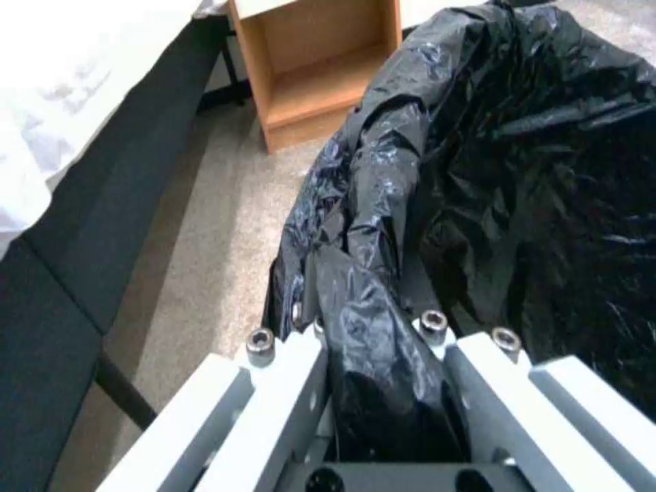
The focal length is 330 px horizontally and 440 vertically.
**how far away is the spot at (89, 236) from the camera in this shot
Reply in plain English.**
0.374 meters.

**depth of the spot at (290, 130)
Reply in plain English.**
It's roughly 0.937 meters from the lens.

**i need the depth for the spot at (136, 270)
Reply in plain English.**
Roughly 0.764 meters.

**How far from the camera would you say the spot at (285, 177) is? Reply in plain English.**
It's 0.867 meters away.

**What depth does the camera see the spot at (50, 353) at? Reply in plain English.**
0.308 meters.

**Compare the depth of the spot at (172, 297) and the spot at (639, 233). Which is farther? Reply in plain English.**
I think the spot at (172, 297).

